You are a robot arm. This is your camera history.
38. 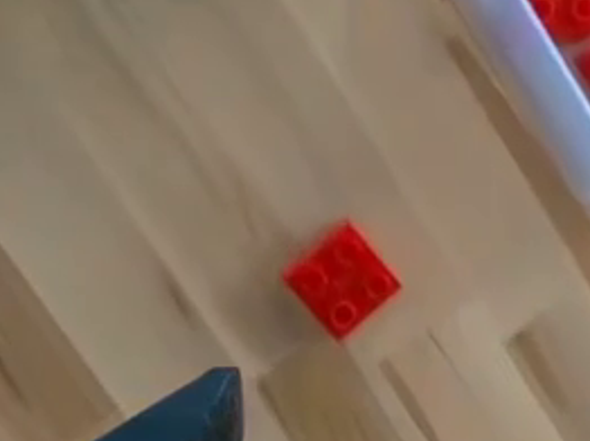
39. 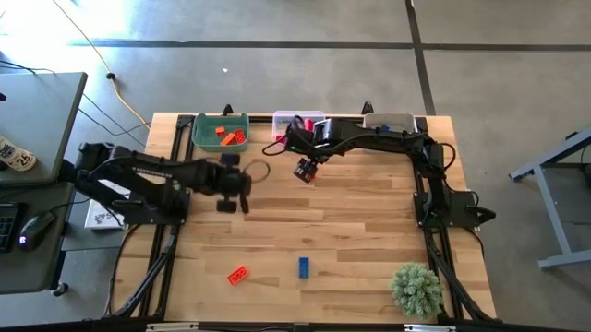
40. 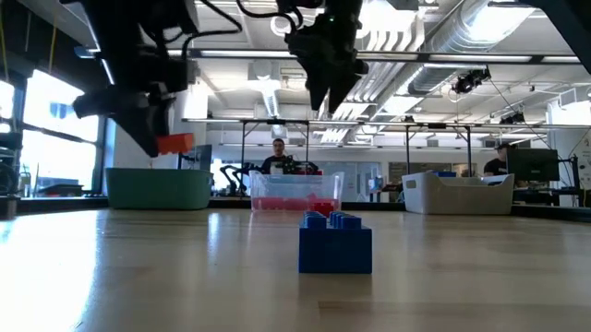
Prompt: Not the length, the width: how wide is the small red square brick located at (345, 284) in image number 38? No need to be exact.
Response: 33 millimeters.

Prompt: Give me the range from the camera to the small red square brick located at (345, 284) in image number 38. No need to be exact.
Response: 266 millimeters.

